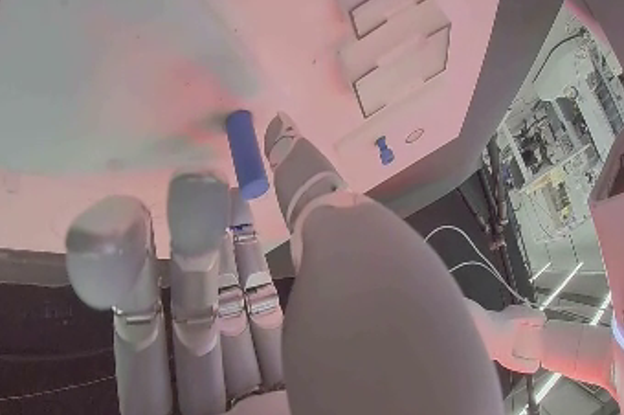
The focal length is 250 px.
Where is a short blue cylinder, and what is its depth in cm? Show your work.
Pixel: (252, 182)
Edges: (235, 113), (256, 197)
Apparent span = sqrt((256 - 235)**2 + (197 - 113)**2) = 87 px
Real span ~ 4.5 cm
Distance = focal length * real span / apparent span = 250 * 4.5 / 87 = 12.9 cm
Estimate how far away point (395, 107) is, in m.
0.20
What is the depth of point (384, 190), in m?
0.40
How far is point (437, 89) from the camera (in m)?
0.19
